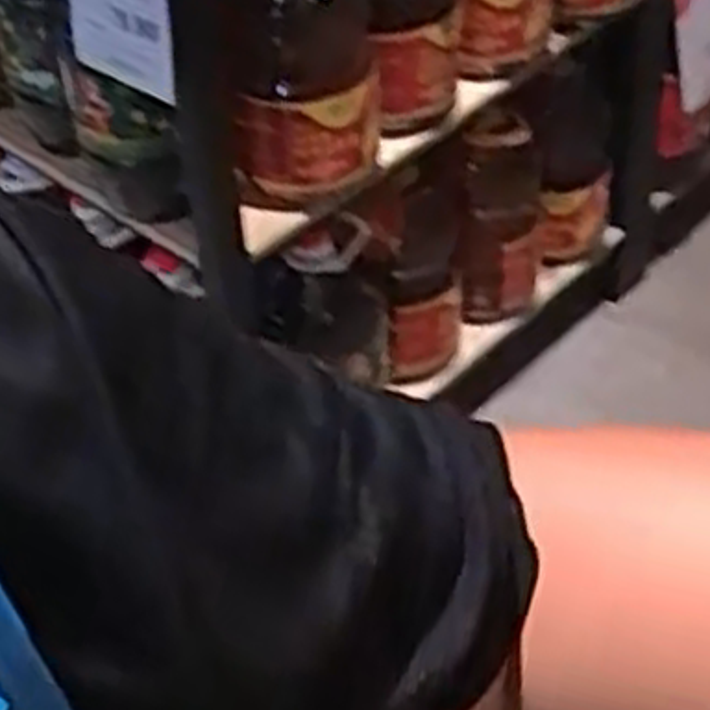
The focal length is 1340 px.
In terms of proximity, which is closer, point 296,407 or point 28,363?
point 28,363

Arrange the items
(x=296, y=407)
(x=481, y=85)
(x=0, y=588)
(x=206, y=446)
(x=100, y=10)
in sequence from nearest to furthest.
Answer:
1. (x=0, y=588)
2. (x=206, y=446)
3. (x=296, y=407)
4. (x=100, y=10)
5. (x=481, y=85)

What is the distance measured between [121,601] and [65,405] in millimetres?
36

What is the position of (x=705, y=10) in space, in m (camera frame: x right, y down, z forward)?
(0.515, -0.506, 1.952)

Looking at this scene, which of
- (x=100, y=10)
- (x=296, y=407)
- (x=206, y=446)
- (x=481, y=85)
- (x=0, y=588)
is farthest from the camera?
(x=481, y=85)

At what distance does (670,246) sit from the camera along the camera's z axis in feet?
8.105

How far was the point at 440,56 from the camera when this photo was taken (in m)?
1.536

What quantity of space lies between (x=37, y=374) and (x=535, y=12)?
4.965 ft

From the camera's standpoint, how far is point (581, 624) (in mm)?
346

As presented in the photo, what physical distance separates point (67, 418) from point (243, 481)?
53mm

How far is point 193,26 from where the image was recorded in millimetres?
1322

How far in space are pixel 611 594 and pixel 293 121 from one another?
110.3 centimetres

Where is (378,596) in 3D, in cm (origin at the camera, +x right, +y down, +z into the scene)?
(0.5, 5.1, 29.2)

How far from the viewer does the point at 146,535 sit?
240 mm

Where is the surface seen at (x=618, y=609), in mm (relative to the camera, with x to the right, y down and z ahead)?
(65, 62, 342)

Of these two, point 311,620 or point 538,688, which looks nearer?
point 311,620

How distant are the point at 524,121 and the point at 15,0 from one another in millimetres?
679

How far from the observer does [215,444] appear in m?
0.264

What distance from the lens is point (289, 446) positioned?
0.918 ft

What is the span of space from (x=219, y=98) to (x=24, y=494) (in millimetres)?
1227

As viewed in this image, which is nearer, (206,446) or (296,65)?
(206,446)

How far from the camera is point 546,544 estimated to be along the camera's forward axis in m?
0.352

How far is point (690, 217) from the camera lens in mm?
2458
